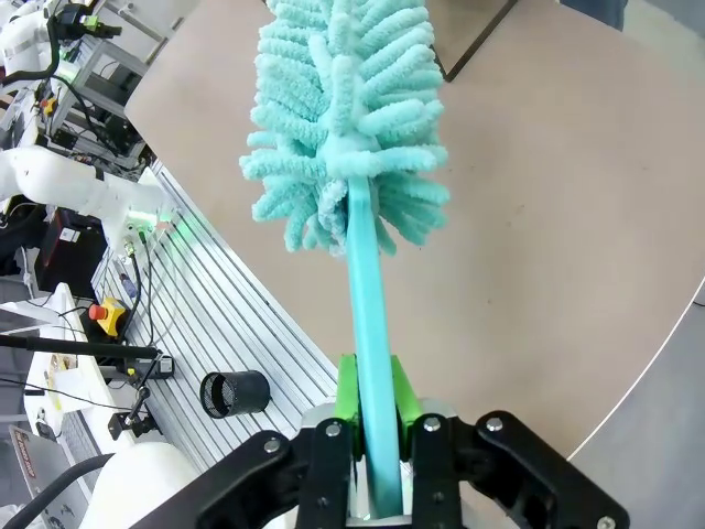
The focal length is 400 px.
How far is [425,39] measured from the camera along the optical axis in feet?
0.484

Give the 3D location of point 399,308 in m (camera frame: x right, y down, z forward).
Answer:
(0.053, 0.041, 0.462)

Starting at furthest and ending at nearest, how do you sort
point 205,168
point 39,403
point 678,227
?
1. point 39,403
2. point 205,168
3. point 678,227

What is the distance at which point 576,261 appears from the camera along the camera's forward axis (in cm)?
37.8

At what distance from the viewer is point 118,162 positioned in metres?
2.070

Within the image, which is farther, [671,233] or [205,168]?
[205,168]

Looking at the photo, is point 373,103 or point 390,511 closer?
point 390,511

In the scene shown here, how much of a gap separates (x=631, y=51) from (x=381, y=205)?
478mm

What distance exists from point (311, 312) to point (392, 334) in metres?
0.116

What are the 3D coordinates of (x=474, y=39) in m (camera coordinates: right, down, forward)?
(0.168, -0.329, 0.471)

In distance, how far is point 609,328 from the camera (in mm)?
351

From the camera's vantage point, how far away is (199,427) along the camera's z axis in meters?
0.756

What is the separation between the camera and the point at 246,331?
2.421ft

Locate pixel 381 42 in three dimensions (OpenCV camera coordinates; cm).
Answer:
(1.2, -10.1, 15.3)

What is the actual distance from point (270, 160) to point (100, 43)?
89.49 inches

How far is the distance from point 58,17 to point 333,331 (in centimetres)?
90.0

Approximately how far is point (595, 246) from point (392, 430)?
36.0 cm

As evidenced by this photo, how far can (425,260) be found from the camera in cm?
45.6

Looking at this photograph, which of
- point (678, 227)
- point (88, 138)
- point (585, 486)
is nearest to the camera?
point (585, 486)

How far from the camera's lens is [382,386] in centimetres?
12.2

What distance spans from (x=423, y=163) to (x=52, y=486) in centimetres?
52.4

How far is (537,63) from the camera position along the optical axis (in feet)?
1.397

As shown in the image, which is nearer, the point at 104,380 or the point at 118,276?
the point at 104,380
